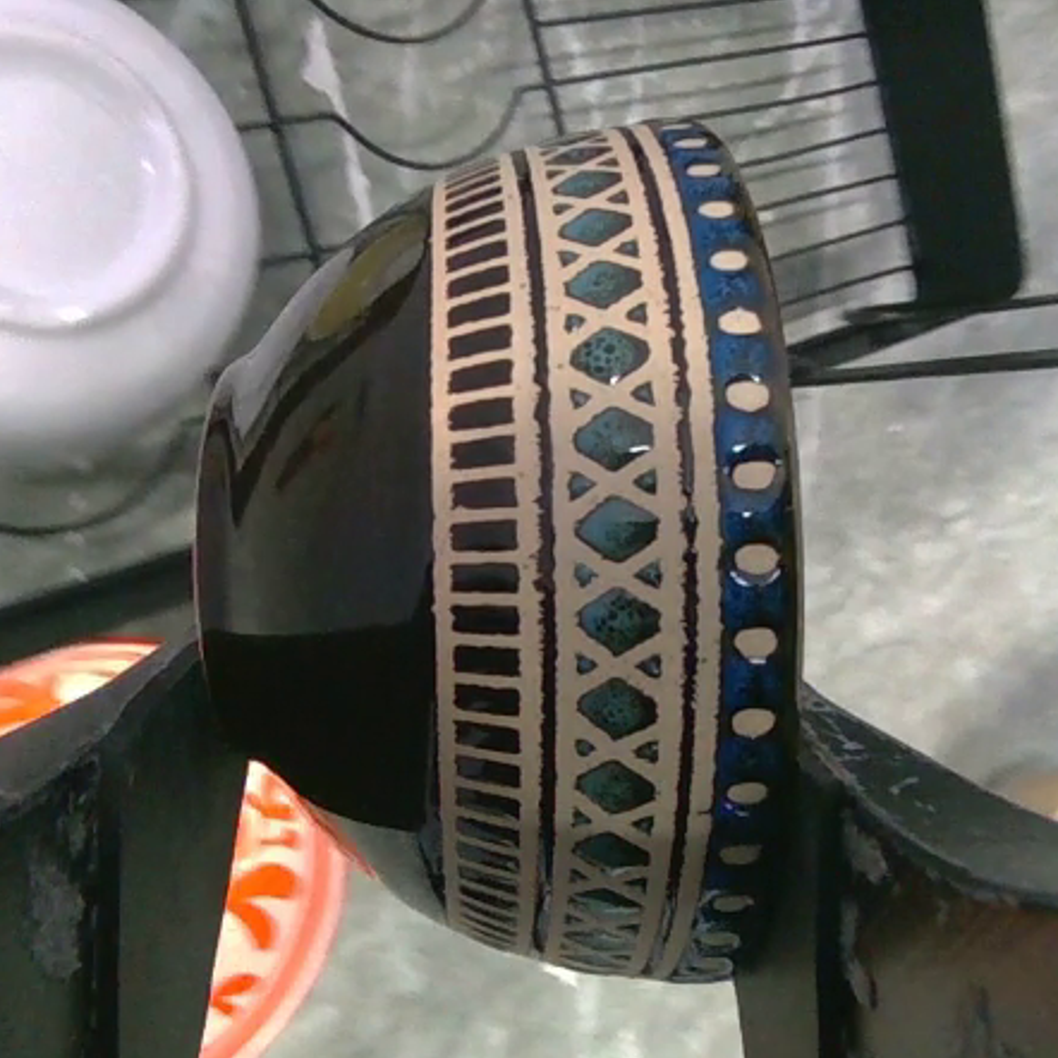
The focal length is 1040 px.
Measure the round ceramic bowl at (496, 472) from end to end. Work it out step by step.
True span ≈ 8.4 cm
Edge pixels: (497, 159), (497, 946)
Apparent span = 946 - 159 = 787 px
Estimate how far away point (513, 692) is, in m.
0.09
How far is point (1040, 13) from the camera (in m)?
0.48
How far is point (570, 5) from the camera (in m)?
0.35
